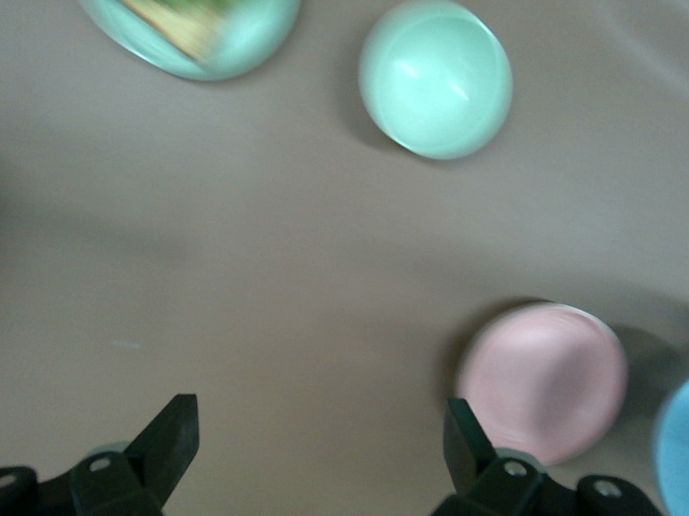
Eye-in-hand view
In camera coordinates, the surface at <421, 298> has a depth of 49 centimeters.
In camera coordinates, the surface at <287, 176> has a depth of 45 centimeters.
In camera coordinates, the surface at <373, 77> has a depth of 42 centimeters.
In camera coordinates, the surface at <64, 487> has a depth of 10 centimeters.
In camera coordinates, the surface at <323, 470> has a depth of 52 centimeters.
In camera coordinates, the surface at <125, 370> has a depth of 48 centimeters.
The surface at <549, 18> appears at a camera distance of 44 centimeters.
Taking depth into account, the surface at <549, 18> and the surface at <421, 298> are 33 centimeters apart.
